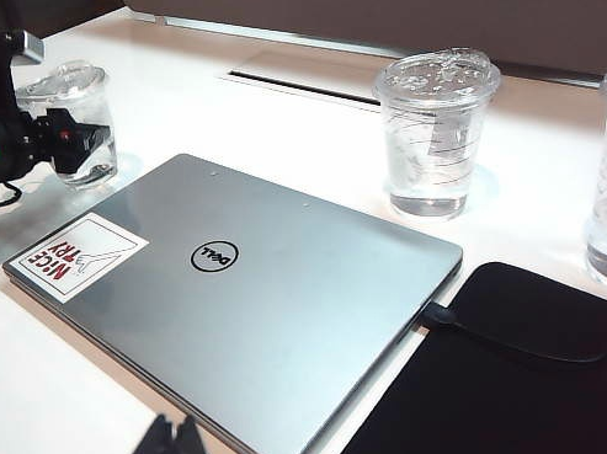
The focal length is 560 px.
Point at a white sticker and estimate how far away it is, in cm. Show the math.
Location: (75, 260)
Edges: (35, 283), (118, 226)
Size in the image = √((118 - 35)² + (283 - 226)²) = 101 px
Real size ≈ 8.9 cm
Depth = focal length · real size / size in the image = 560 · 8.9 / 101 = 49.3 cm
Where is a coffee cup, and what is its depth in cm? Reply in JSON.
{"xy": [90, 103], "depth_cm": 54.2}
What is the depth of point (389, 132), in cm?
46.7
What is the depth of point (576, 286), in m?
0.41
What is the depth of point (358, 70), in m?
0.79
